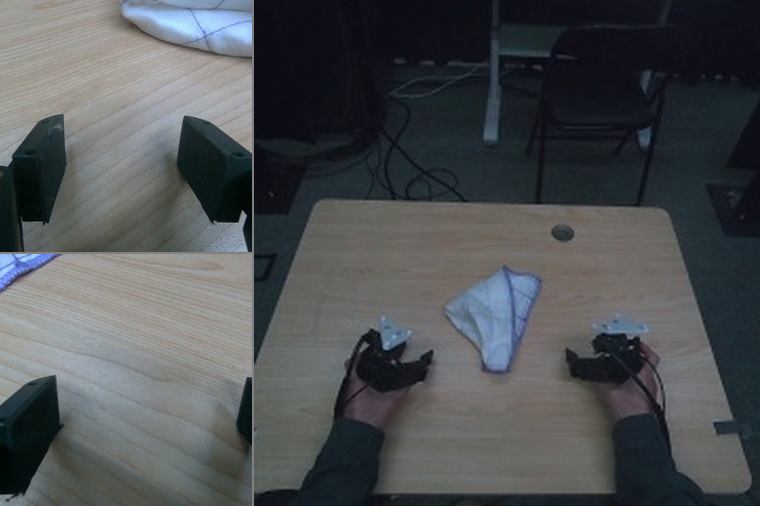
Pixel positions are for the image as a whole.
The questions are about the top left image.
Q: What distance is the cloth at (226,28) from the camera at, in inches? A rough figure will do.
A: Roughly 5 in
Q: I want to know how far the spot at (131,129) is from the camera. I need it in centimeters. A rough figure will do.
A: Roughly 12 cm
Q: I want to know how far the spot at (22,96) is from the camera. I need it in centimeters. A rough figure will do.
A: Roughly 12 cm
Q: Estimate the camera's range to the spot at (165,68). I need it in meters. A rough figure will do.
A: Roughly 0.14 m
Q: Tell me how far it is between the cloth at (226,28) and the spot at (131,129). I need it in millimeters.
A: Roughly 82 mm
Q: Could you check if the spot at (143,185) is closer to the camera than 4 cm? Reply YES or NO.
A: NO
